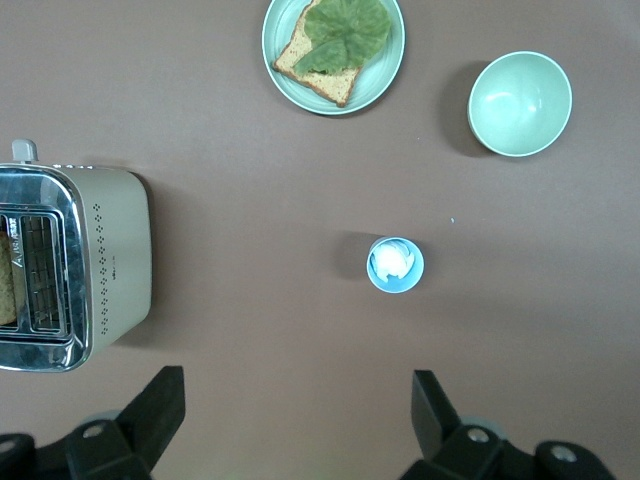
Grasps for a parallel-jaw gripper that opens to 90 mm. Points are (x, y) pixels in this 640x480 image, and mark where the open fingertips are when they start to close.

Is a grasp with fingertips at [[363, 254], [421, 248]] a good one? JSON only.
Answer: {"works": true}

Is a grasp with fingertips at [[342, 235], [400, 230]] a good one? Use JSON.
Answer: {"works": false, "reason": "slips"}

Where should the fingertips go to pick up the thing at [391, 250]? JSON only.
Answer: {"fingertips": [[365, 275], [406, 234]]}

